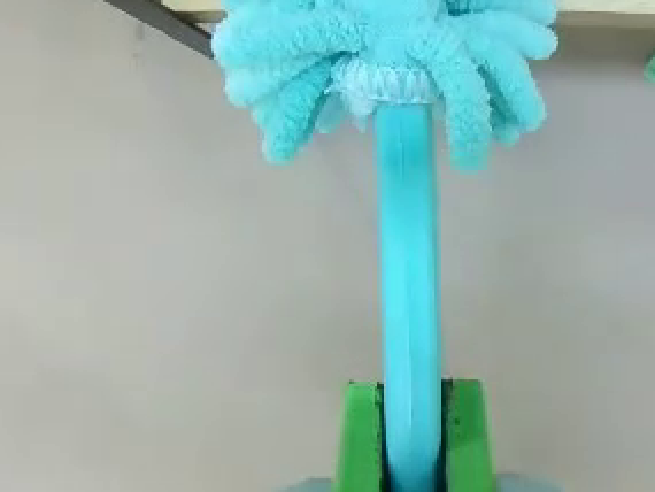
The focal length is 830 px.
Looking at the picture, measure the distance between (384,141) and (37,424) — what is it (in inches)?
13.68

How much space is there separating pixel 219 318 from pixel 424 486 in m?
0.27

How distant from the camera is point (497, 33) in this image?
12.1cm

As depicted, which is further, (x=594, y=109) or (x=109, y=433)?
(x=109, y=433)

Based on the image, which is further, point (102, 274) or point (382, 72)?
point (102, 274)

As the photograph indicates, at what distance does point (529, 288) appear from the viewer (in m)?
0.36

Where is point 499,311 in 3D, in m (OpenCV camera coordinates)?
(0.077, 0.030, 0.362)

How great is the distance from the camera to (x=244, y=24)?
0.12 meters

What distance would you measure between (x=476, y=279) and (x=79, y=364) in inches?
7.92

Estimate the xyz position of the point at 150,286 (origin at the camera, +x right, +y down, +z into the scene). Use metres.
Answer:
(-0.086, 0.020, 0.394)

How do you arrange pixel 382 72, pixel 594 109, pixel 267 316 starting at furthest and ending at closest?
pixel 267 316 → pixel 594 109 → pixel 382 72

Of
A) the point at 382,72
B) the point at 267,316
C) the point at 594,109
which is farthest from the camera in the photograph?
the point at 267,316

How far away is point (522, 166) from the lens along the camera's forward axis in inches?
14.07

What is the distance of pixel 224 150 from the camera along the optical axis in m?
0.38

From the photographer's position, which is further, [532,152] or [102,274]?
[102,274]

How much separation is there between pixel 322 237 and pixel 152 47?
0.12 m

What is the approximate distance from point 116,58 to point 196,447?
194 millimetres

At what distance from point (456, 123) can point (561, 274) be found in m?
0.25

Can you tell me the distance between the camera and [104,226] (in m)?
0.40

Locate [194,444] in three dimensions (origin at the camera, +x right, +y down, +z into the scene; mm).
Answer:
(-65, 97, 394)

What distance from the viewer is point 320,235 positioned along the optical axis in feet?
1.24

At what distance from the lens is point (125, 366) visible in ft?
1.31

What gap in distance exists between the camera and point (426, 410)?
125 millimetres
